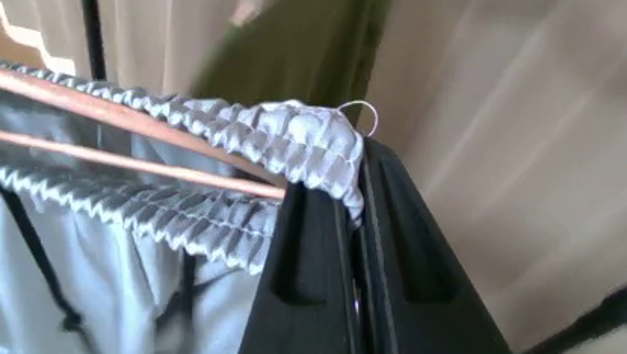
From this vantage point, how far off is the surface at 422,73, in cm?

~71 centimeters

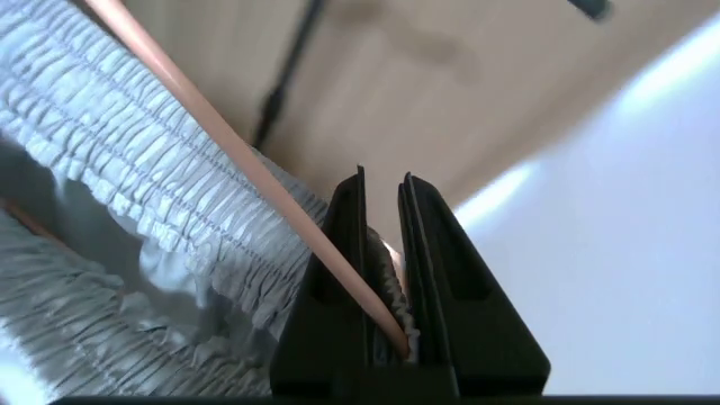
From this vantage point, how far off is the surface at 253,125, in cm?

~95 centimeters

